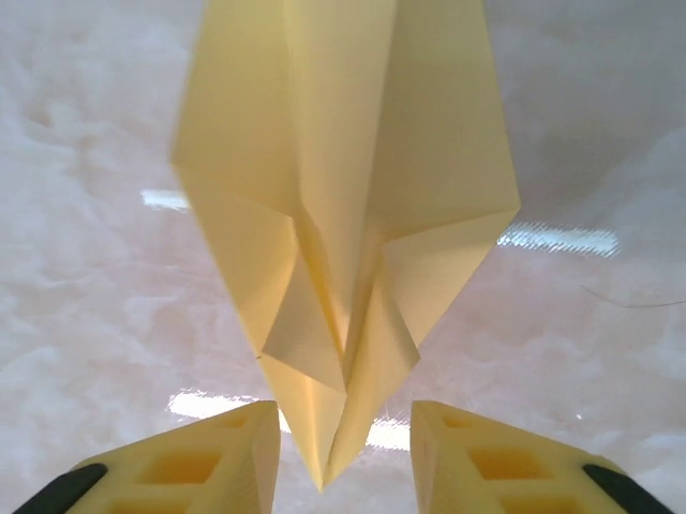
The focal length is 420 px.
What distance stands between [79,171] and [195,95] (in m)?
0.056

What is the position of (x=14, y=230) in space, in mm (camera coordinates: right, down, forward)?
(-131, -12, 166)

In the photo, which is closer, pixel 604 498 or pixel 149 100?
pixel 604 498

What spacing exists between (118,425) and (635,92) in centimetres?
22.4

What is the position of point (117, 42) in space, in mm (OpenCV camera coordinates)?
(-79, -77, 147)

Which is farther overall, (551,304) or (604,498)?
(551,304)

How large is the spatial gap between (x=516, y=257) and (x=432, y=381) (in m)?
0.053

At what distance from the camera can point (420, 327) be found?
0.138m

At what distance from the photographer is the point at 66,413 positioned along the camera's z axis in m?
0.177

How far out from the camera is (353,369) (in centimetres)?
12.4

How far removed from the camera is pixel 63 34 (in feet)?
0.488

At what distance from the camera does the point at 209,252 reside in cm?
15.5

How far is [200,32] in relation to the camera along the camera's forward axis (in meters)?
0.141

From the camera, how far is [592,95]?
12.9 cm

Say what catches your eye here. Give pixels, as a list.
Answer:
- plane (343, 214)

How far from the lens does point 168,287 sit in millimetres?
160

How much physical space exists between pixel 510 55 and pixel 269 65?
7.5 centimetres

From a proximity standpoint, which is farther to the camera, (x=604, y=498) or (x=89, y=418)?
(x=89, y=418)
